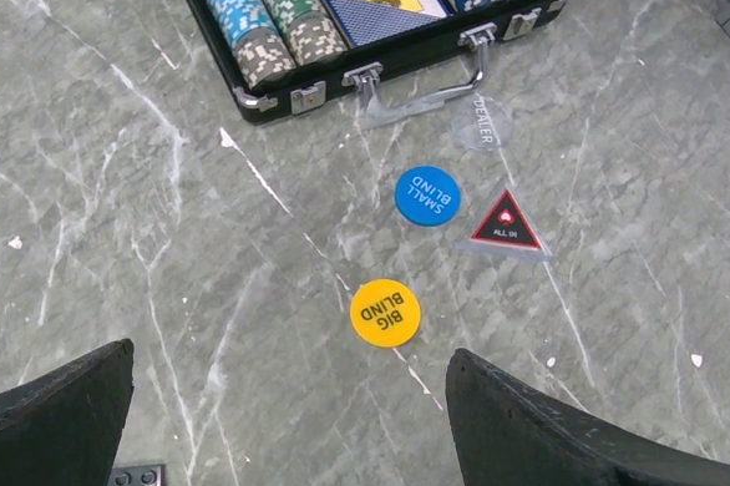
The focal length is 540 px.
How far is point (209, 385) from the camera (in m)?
0.367
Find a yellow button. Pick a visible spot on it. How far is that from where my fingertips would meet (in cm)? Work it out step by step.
Where the fingertips would meet: pixel (287, 355), depth ~ 14.9 cm
Yellow button: pixel (386, 310), depth ~ 38.2 cm
Ahead = object depth - fingertip depth = 38.2 - 14.9 = 23.3 cm
Right of the fingertips ~ 6.0 cm
Down from the fingertips ~ -0.4 cm
Total distance = sqrt(ahead**2 + right**2 + down**2) = sqrt(23.3**2 + 6.0**2 + (-0.4)**2) = 24.1 cm
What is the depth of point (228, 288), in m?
0.390
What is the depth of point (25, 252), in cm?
39.5
